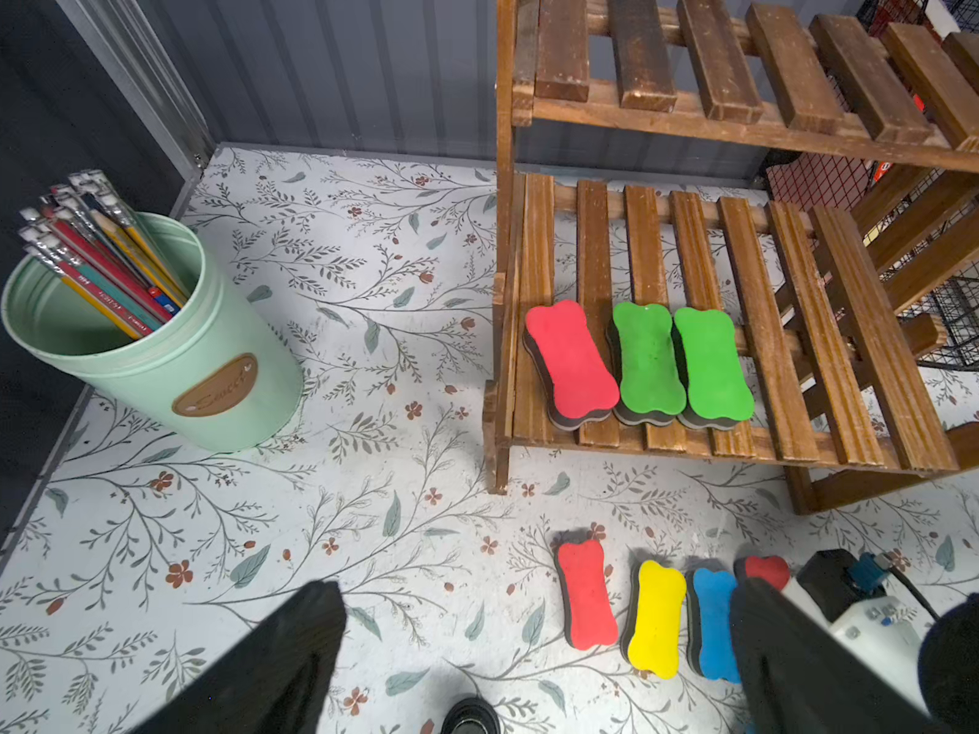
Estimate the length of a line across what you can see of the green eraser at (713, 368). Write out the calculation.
Physical size ≈ 7.1 cm
Opposite edges: (710, 310), (717, 427)
Size in pixels = sqrt((717 - 710)^2 + (427 - 310)^2) = 117 px
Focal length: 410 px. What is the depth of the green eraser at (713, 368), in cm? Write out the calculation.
Depth = focal length * physical size / size in pixels = 410 * 7.1 / 117 = 24.9 cm
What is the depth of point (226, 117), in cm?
53.5
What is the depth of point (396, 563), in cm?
33.3
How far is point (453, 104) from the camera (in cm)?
52.4
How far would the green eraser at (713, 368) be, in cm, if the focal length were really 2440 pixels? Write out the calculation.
Depth = focal length * physical size / size in pixels = 2440 * 7.1 / 117 = 148.1 cm
